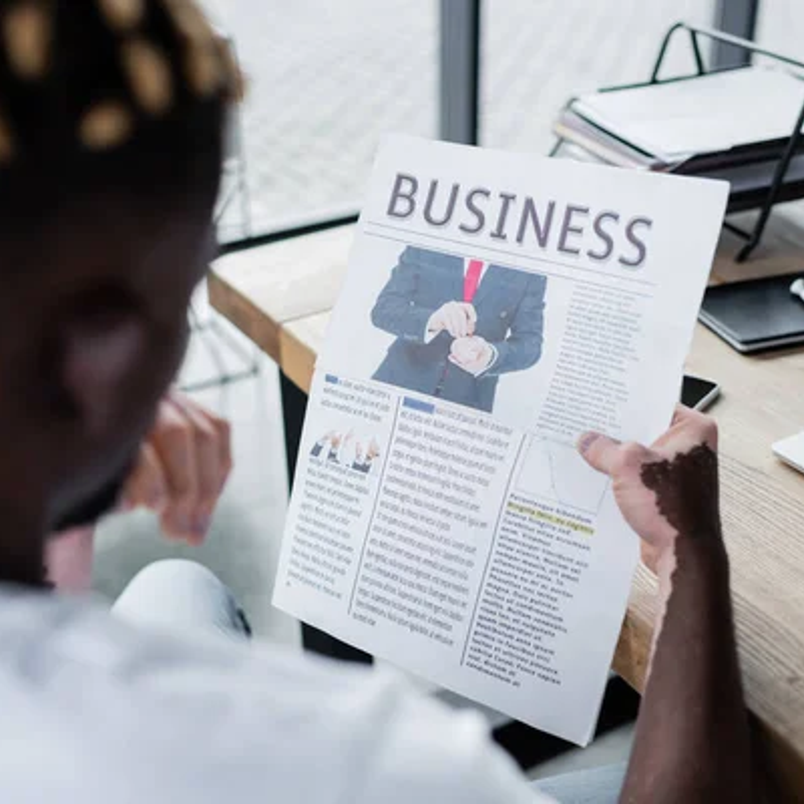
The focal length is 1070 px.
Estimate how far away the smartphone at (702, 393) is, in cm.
86.9
